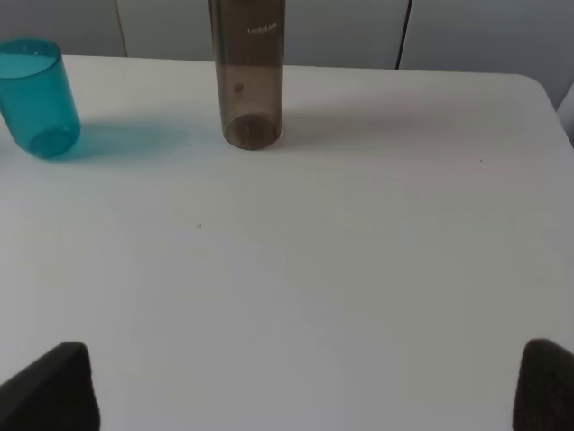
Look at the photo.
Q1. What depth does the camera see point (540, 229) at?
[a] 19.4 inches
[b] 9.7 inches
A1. a

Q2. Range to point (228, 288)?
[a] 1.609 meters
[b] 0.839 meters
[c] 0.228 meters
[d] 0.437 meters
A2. d

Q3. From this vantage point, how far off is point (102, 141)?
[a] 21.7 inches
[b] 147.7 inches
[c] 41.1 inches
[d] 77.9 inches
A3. a

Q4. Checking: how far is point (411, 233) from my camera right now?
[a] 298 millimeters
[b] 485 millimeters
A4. b

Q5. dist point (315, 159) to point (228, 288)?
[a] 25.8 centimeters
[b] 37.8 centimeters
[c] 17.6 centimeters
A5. c

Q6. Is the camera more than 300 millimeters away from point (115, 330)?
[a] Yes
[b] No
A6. a

